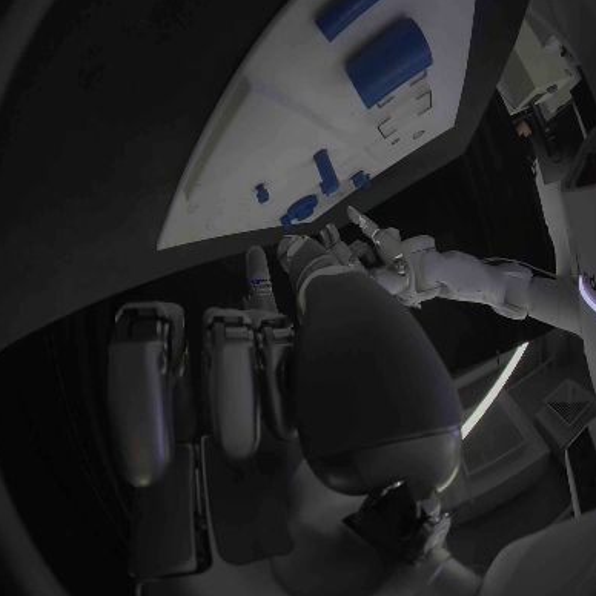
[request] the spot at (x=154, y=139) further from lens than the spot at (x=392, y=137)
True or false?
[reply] false
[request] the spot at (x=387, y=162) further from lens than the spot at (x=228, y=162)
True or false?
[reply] true
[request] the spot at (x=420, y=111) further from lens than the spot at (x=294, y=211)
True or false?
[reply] false
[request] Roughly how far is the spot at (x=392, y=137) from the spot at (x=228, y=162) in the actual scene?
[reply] 23.6 centimetres
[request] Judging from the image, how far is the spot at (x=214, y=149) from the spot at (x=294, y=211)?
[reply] 23.3 centimetres
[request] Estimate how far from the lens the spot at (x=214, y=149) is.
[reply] 12.7 centimetres
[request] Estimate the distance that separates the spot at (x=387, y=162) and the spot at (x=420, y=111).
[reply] 17.4 centimetres
